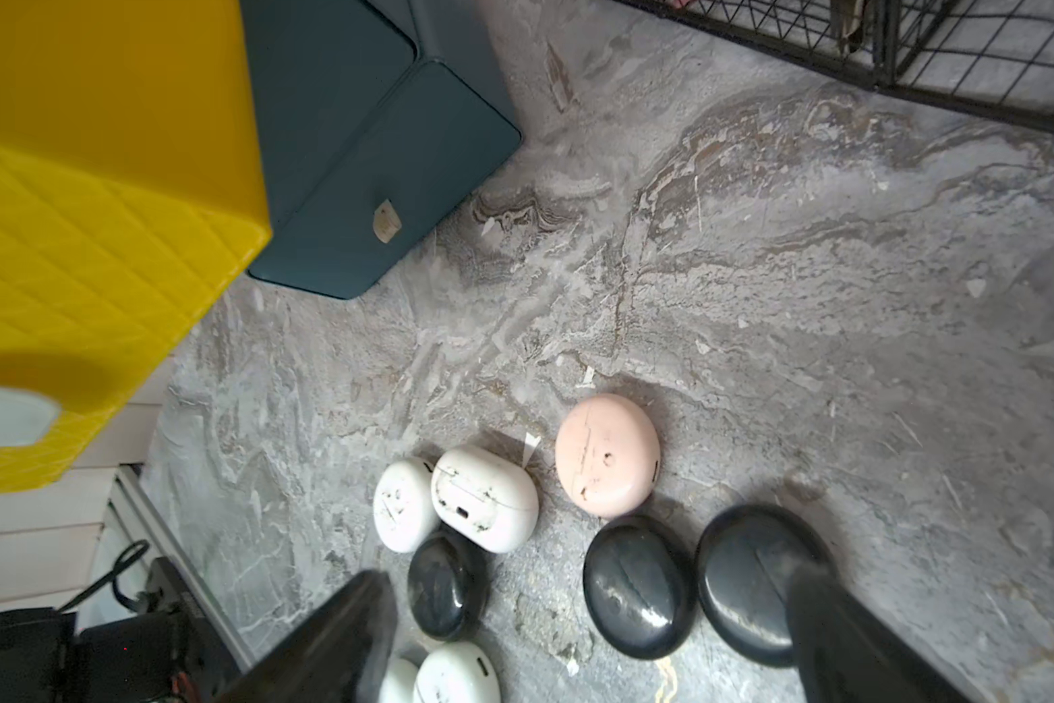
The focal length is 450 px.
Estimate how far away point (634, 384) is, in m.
0.21
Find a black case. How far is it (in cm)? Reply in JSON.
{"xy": [750, 581], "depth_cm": 15.6}
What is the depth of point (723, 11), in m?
0.22
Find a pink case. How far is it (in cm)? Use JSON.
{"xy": [606, 455], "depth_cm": 19.4}
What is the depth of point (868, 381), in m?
0.16
